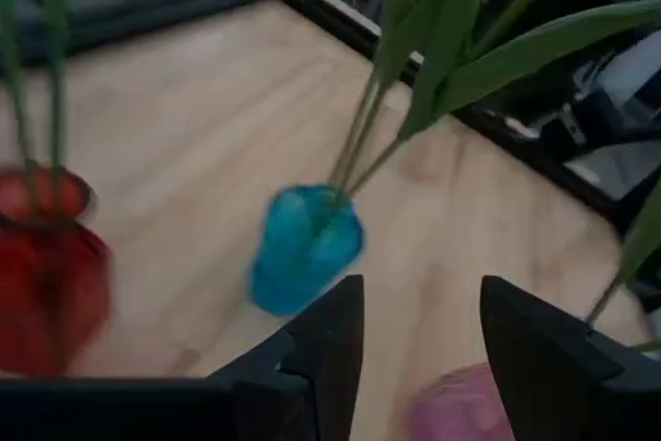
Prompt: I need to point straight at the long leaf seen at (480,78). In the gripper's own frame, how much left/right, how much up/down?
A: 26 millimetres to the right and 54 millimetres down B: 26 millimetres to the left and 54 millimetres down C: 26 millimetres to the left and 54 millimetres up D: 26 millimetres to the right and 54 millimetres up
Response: D: 26 millimetres to the right and 54 millimetres up

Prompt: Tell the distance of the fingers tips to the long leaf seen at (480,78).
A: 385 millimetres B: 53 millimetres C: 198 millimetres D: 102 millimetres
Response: D: 102 millimetres

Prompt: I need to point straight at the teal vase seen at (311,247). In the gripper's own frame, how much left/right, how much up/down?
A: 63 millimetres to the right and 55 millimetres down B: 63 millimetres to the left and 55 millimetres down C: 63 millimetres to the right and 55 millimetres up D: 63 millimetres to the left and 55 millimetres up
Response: B: 63 millimetres to the left and 55 millimetres down

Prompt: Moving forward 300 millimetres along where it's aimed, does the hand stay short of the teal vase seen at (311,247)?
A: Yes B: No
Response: B: No

